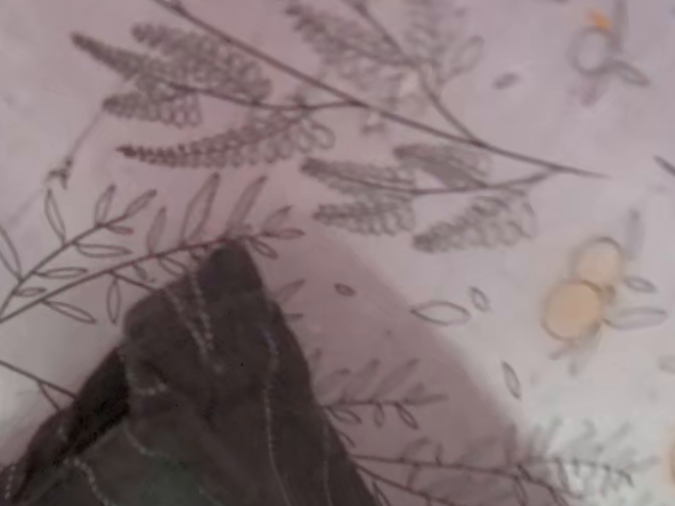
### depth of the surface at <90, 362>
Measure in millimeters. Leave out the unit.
95

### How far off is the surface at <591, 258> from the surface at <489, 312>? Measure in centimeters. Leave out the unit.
1.7

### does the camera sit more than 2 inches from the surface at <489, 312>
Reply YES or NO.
YES.

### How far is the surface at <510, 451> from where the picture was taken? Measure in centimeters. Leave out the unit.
11.8

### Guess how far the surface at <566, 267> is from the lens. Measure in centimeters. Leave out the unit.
10.8

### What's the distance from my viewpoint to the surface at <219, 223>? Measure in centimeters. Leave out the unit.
9.3

